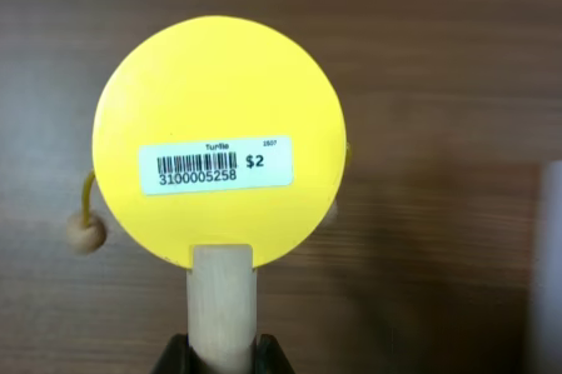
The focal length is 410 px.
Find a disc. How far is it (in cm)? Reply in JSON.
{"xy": [219, 133], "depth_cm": 8.5}
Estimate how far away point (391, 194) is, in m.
0.23
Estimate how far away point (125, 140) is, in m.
0.09
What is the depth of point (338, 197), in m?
0.23
